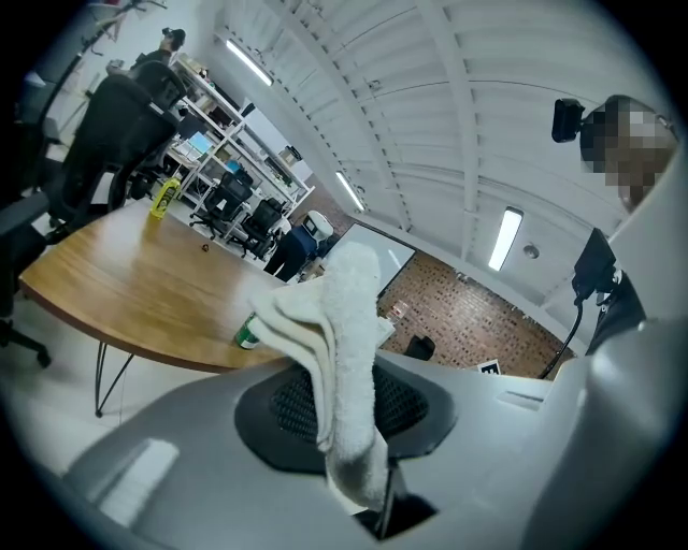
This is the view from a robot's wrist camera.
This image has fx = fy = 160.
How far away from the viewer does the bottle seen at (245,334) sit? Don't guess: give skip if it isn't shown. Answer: The depth of the bottle seen at (245,334) is 1.1 ft.
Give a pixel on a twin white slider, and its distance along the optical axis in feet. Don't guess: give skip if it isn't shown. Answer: skip
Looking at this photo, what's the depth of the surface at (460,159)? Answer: The depth of the surface at (460,159) is 5.0 ft.
